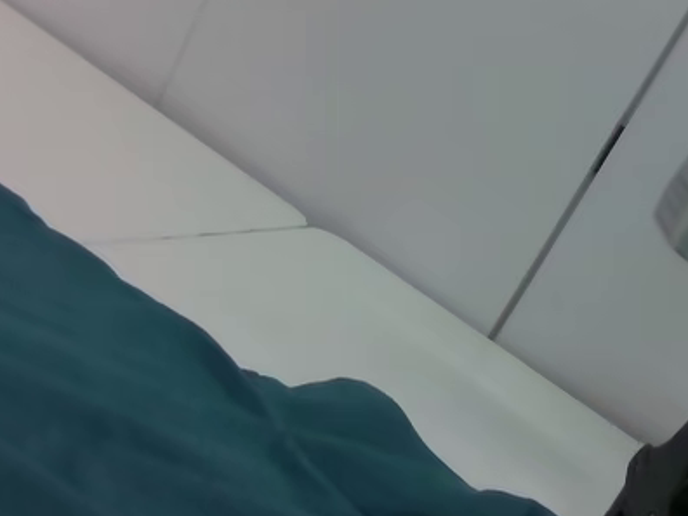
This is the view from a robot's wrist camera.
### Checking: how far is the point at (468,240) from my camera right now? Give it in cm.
85cm from the camera.

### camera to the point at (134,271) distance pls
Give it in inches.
It's about 25in away.

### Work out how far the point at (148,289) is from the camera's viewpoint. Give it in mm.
623mm or so.

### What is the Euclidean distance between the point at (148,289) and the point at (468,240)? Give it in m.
About 0.32m.

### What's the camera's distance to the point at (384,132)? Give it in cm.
The camera is 88cm from the point at (384,132).

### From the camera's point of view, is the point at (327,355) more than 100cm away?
No

